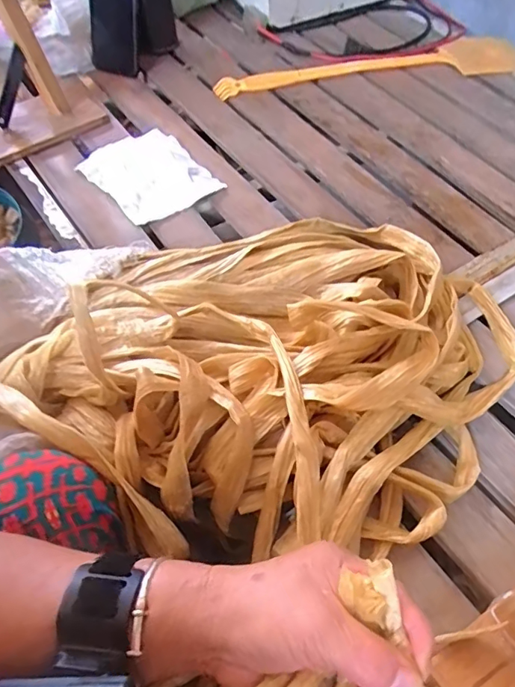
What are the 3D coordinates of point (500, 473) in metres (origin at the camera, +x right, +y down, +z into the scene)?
(0.209, 0.113, 0.382)

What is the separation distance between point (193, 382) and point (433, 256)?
0.29 m

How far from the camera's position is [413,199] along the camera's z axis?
2.088 feet

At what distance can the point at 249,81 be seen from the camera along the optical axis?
0.79 metres

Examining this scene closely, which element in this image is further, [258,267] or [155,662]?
[258,267]

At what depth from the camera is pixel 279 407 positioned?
0.39 meters

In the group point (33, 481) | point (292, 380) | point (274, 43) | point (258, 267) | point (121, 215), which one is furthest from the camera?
point (274, 43)

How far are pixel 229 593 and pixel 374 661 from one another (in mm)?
78

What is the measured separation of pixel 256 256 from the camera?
1.703 feet

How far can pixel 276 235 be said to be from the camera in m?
0.55

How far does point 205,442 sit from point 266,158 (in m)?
0.47

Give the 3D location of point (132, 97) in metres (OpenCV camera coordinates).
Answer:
(-0.177, -0.354, 0.794)

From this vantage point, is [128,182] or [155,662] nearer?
[155,662]

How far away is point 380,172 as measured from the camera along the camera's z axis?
0.67 m

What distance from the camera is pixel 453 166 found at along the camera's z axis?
0.68 metres

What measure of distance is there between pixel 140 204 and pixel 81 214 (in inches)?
2.74

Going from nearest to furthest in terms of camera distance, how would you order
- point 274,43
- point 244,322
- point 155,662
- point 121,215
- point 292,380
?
point 155,662, point 292,380, point 244,322, point 121,215, point 274,43

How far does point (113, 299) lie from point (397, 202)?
374mm

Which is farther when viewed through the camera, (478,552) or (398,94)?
(398,94)

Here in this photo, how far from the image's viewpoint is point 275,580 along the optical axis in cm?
23.6

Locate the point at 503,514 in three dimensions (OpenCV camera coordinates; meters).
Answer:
(0.203, 0.142, 0.362)

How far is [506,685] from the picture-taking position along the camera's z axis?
0.869ft

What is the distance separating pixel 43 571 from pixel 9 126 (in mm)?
607
